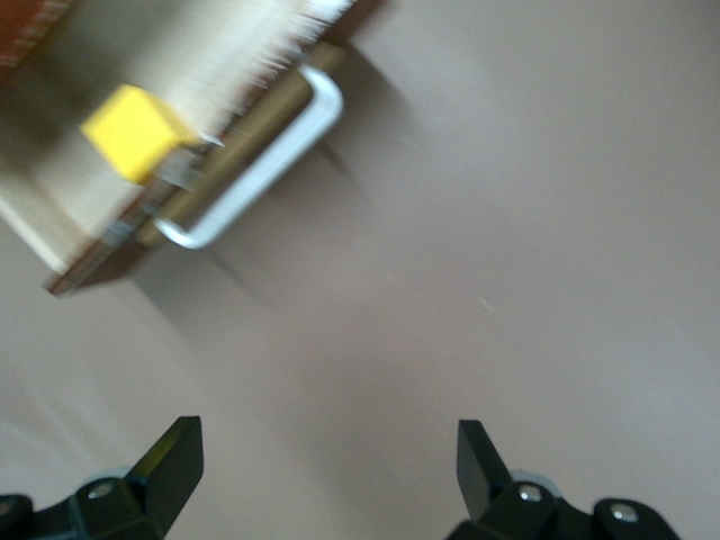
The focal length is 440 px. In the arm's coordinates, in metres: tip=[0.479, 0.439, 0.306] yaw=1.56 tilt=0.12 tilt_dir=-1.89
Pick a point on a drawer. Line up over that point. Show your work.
Drawer: pixel (236, 64)
Going straight down, the gripper lands at: (383, 305)
Gap right in the image ≈ -0.107 m
Gap up in the image ≈ 0.211 m
Image right, in the arm's axes = (cos(yaw), sin(yaw)) = (cos(1.56), sin(1.56)) = (0.011, 1.000)
Image up, in the arm's axes = (-sin(yaw), cos(yaw)) = (-1.000, 0.011)
Move = gap right × image right + gap up × image up = -0.107 × (0.011, 1.000) + 0.211 × (-1.000, 0.011) = (-0.212, -0.105) m
New position = tip + move = (0.479, 0.439) + (-0.212, -0.105) = (0.267, 0.334) m
Length of the move = √((-0.212)² + (-0.105)²) = 0.237 m
Lined up before moving (within 0.02 m)? 0.237 ≥ 0.02, so no
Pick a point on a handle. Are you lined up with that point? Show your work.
Handle: pixel (318, 117)
Going straight down, the gripper lands at: (383, 305)
Gap right in the image ≈ -0.038 m
Gap up in the image ≈ 0.161 m
Image right, in the arm's axes = (cos(yaw), sin(yaw)) = (cos(1.56), sin(1.56)) = (0.011, 1.000)
Image up, in the arm's axes = (-sin(yaw), cos(yaw)) = (-1.000, 0.011)
Move = gap right × image right + gap up × image up = -0.038 × (0.011, 1.000) + 0.161 × (-1.000, 0.011) = (-0.161, -0.036) m
New position = tip + move = (0.479, 0.439) + (-0.161, -0.036) = (0.318, 0.403) m
Length of the move = √((-0.161)² + (-0.036)²) = 0.165 m
Lined up (within 0.02 m)? 0.165 ≥ 0.02, so no
